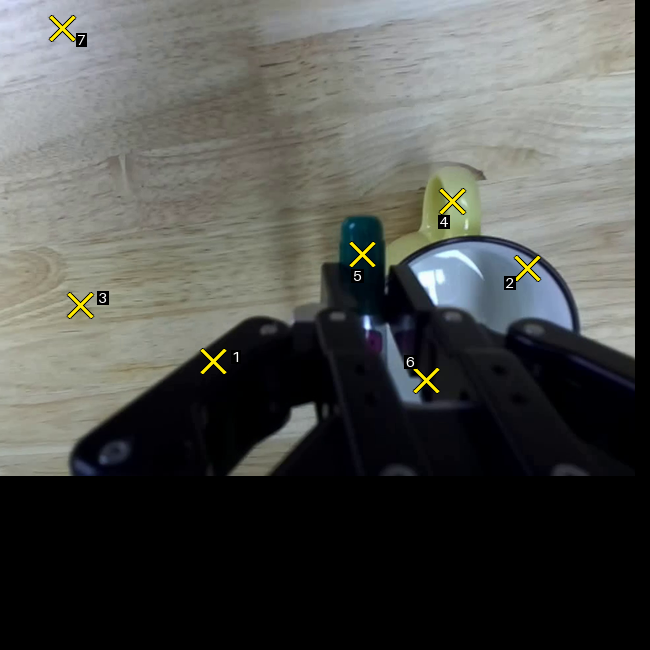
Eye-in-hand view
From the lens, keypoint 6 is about 132 mm away.
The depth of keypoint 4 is 239 mm.
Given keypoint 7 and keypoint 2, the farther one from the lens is keypoint 7.
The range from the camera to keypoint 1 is 106 mm.
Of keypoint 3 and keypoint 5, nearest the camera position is keypoint 5.
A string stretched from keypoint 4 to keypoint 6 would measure 126 mm.
